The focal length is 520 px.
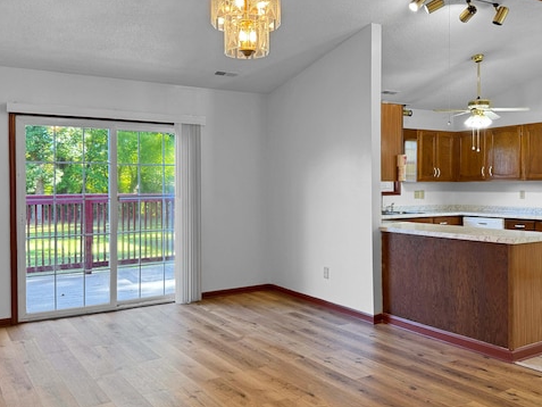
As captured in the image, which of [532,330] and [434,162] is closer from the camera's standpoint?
[532,330]

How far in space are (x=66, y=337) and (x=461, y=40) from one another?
480 cm

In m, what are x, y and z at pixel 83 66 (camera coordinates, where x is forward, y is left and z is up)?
(5.08, 1.81, 1.32)

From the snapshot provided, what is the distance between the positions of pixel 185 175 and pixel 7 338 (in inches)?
91.6

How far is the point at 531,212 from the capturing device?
6977mm

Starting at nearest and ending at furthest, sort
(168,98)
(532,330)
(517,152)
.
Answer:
(532,330) → (168,98) → (517,152)

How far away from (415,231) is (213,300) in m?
2.50

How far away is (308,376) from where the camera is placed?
11.9ft

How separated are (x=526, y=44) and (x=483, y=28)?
2.79ft

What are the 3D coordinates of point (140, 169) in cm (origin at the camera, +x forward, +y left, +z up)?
(566, 140, 36)

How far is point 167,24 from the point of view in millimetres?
4439

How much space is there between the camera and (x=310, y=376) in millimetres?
3615

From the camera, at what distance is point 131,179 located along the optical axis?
221 inches

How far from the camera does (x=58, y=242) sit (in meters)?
5.23

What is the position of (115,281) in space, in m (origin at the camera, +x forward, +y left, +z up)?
(5.54, 1.63, -0.82)

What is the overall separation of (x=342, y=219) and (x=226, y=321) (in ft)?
4.97

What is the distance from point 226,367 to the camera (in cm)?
381

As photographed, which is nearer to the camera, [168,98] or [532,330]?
[532,330]

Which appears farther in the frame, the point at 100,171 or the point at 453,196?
the point at 453,196

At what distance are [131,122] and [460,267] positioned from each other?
3.60 m

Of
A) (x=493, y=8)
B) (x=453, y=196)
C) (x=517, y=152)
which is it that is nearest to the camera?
(x=493, y=8)

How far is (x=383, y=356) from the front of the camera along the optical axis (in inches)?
158

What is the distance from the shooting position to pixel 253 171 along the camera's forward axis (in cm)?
644
